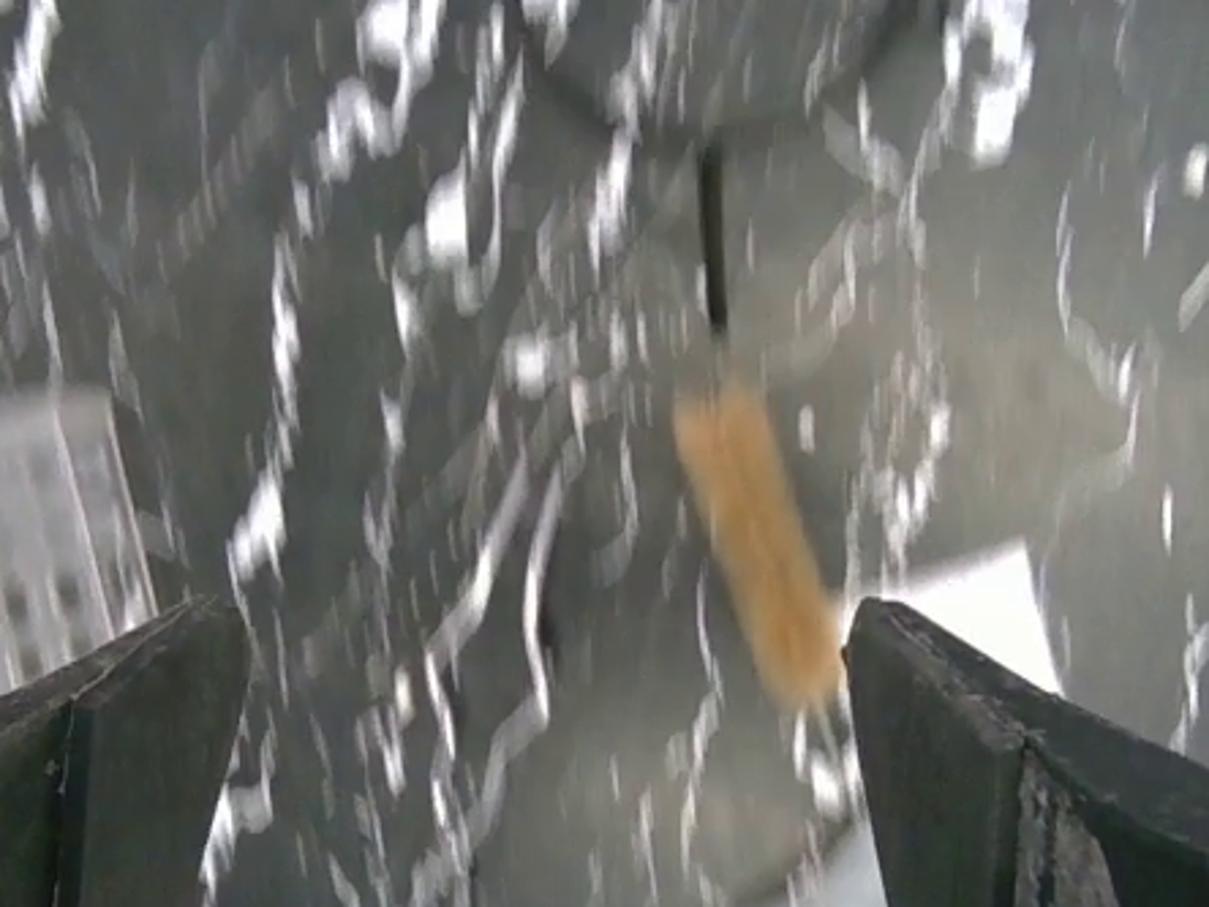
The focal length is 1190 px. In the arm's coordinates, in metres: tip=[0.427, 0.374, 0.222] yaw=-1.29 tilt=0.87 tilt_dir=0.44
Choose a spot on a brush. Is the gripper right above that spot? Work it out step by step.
Brush: at (722, 431)
Going straight down, the gripper lands at: (695, 534)
Offset right in the image ≈ 0.009 m
Offset up in the image ≈ 0.029 m
Image right, in the arm's axes = (cos(yaw), sin(yaw)) = (cos(-1.29), sin(-1.29)) = (0.277, -0.961)
Image up, in the arm's axes = (-sin(yaw), cos(yaw)) = (0.961, 0.277)
Move = offset right × image right + offset up × image up = 0.009 × (0.277, -0.961) + 0.029 × (0.961, 0.277) = (0.030, -0.001) m
Goal = tip + move = (0.427, 0.374) + (0.030, -0.001) = (0.457, 0.373) m
Length of the move = √(0.030² + (-0.001)²) = 0.030 m
Lined up (within 0.02 m)? 0.030 ≥ 0.02, so no
